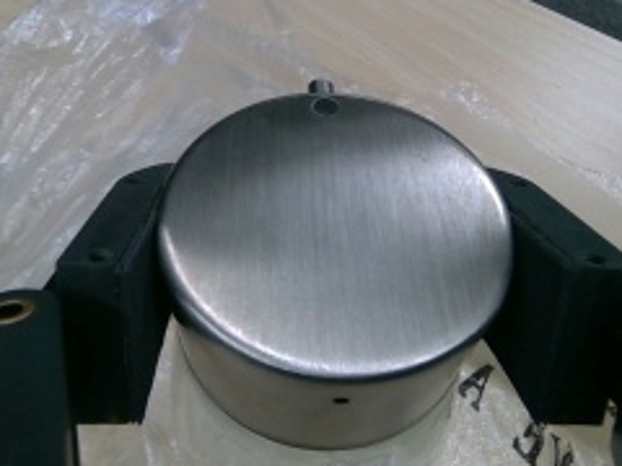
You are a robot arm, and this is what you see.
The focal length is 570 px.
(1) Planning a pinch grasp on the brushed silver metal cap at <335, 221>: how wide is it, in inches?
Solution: About 1.7in
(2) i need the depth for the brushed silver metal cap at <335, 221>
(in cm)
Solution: About 7.5cm
